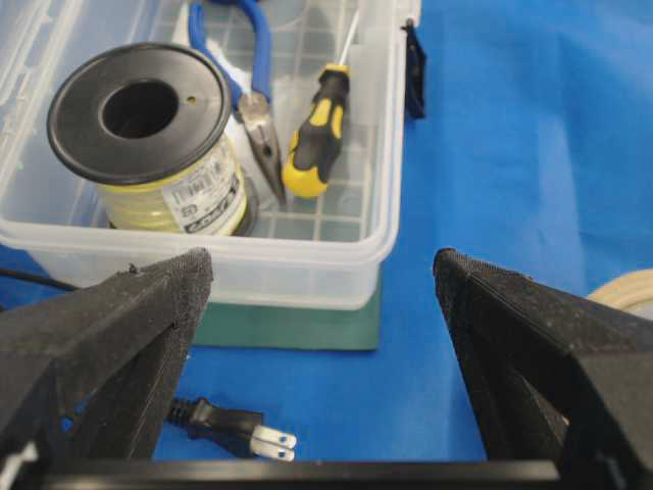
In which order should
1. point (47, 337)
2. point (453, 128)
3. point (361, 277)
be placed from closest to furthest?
point (47, 337) < point (361, 277) < point (453, 128)

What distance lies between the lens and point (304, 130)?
361 millimetres

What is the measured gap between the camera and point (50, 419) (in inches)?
3.53

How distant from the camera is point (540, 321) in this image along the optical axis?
0.11 meters

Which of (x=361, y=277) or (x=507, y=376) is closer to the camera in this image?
(x=507, y=376)

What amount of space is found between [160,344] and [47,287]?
232mm

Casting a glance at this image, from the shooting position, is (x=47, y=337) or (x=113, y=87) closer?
(x=47, y=337)

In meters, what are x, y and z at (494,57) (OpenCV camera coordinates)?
(0.117, -0.119, 0.422)

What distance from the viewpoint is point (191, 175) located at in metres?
0.28

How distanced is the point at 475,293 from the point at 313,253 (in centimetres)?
13.3

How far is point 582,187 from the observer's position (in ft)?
1.22

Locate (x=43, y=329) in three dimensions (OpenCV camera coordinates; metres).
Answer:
(-0.043, 0.014, 0.103)

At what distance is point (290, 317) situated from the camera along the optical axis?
33.2 cm

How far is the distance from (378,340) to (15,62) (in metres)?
0.23

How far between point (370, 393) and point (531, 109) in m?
0.21

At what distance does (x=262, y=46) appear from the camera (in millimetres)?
415

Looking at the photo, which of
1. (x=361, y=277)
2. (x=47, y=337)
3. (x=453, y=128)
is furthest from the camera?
(x=453, y=128)

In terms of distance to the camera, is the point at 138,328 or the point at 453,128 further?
the point at 453,128

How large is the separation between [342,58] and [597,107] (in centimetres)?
16.1

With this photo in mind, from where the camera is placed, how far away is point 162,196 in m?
0.28

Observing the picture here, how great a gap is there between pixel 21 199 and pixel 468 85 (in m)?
0.27

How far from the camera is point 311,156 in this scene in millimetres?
351

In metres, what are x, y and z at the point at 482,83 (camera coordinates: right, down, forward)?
(0.106, -0.100, 0.412)
